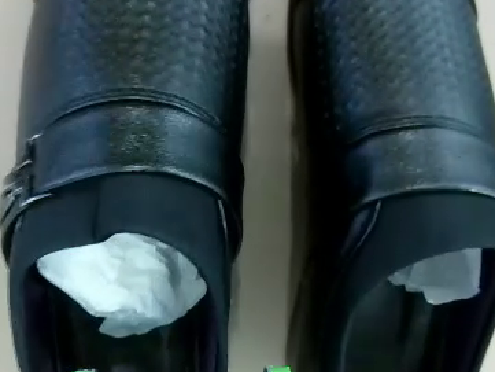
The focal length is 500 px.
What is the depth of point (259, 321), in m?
0.240
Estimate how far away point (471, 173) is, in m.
0.131
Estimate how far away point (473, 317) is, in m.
0.164
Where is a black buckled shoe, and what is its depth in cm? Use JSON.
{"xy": [135, 99], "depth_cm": 13.9}
